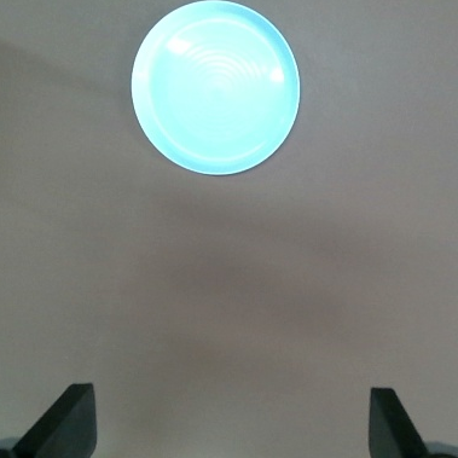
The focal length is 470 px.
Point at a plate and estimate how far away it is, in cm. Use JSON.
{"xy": [214, 85], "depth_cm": 52.6}
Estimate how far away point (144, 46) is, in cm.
50.8
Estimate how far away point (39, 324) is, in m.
0.599
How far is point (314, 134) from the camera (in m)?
0.543
